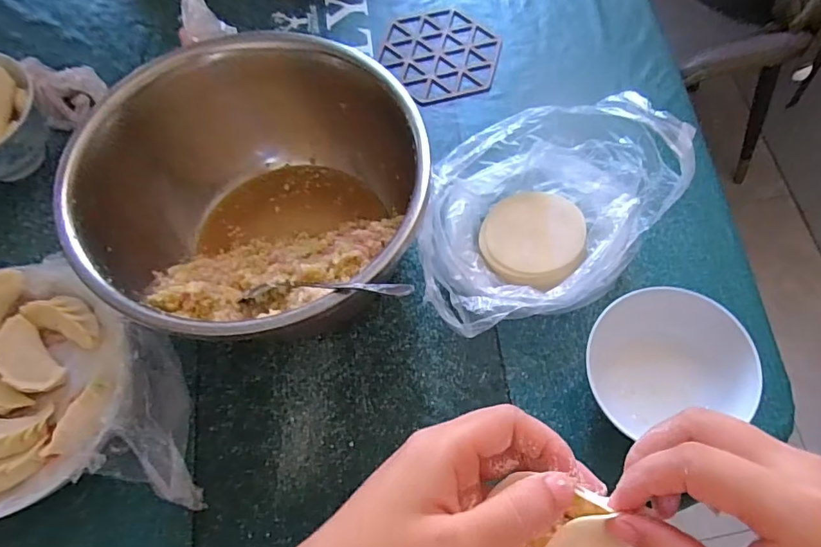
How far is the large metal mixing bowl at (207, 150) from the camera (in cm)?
41.1
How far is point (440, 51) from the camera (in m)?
0.54
